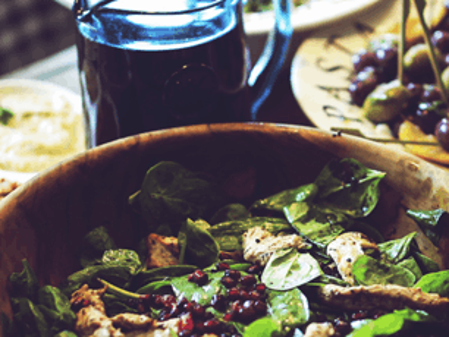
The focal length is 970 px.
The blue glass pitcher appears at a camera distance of 0.517 m.
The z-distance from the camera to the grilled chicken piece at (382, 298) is 0.454 m.
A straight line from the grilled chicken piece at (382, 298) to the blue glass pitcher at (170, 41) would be 0.181 m long.
